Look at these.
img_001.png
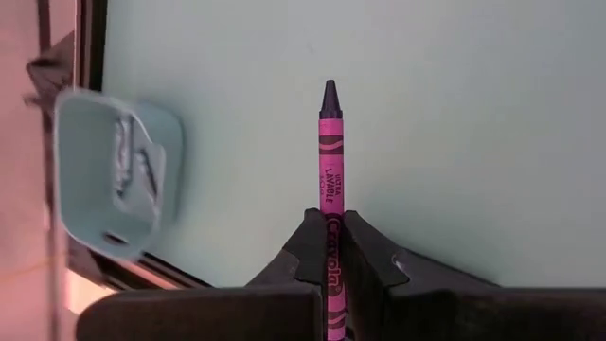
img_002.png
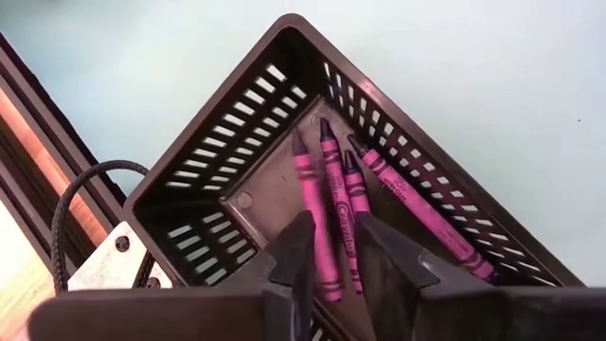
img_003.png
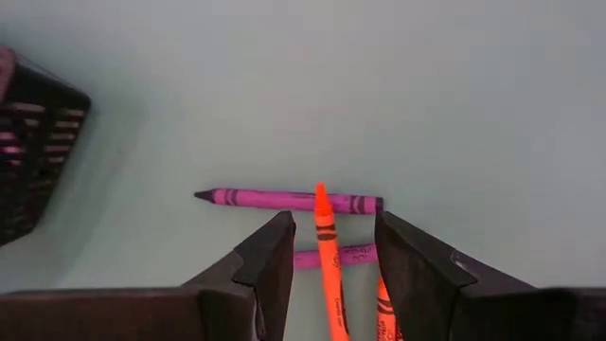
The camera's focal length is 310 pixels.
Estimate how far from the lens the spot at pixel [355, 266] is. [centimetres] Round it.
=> 14 cm
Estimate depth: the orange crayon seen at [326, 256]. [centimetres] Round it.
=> 12 cm
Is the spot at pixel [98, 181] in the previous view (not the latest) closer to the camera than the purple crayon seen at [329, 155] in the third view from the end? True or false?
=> false
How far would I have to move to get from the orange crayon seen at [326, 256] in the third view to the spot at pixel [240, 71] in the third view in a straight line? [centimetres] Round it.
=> 9 cm
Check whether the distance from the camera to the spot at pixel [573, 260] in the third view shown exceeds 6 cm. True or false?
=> true
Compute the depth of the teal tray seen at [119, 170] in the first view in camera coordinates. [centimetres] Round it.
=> 32 cm
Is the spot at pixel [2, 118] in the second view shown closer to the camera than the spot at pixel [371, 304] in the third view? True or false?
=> false
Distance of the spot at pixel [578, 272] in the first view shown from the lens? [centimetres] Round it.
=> 23 cm
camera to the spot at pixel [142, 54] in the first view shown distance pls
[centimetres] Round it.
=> 29 cm
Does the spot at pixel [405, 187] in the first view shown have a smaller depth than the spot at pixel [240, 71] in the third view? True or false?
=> false
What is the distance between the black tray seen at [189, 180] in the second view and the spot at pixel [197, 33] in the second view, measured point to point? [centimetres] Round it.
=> 8 cm
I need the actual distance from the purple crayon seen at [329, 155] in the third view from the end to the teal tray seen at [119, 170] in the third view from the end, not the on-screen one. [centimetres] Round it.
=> 30 cm
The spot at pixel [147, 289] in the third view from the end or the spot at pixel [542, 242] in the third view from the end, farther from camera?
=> the spot at pixel [147, 289] in the third view from the end
